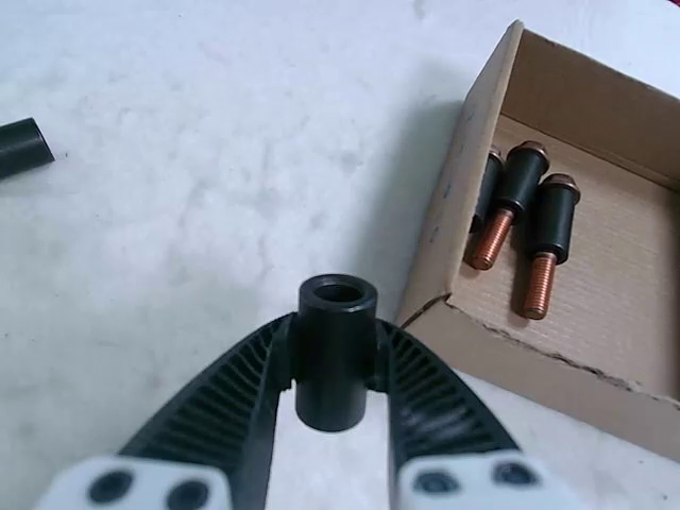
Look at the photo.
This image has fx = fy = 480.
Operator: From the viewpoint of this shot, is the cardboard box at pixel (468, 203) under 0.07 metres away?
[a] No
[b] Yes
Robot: a
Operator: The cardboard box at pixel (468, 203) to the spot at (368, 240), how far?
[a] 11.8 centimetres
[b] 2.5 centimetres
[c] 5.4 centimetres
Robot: c
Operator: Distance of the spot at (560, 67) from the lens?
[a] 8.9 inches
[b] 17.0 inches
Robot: a
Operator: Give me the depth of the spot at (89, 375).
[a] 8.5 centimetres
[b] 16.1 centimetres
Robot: b
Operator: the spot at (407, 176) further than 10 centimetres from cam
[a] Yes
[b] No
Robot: a
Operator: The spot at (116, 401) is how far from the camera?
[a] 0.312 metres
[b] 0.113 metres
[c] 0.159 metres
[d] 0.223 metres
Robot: c
